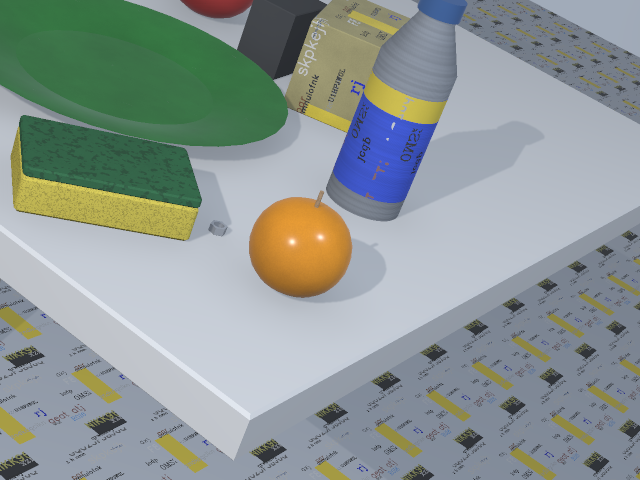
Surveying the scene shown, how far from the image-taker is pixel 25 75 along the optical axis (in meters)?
0.839

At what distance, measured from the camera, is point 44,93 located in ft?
2.671

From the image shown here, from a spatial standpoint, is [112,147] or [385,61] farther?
[385,61]

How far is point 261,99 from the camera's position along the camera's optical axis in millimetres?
928

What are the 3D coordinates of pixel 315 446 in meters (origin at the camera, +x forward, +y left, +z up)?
(2.056, 0.008, -0.345)

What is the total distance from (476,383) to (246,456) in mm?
619

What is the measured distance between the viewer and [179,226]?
0.721 metres

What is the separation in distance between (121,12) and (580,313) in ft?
6.710

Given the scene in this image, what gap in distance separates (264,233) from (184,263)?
0.052 meters

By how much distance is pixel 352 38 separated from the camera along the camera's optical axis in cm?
93.6

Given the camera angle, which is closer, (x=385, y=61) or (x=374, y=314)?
(x=374, y=314)

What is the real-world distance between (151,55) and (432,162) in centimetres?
23.6

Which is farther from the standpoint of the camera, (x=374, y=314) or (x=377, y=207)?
(x=377, y=207)

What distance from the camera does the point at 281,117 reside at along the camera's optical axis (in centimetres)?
90.1

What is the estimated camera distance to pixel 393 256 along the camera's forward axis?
807 mm

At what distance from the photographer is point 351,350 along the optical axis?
687 mm

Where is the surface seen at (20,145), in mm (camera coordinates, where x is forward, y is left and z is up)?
(714, 174, 55)
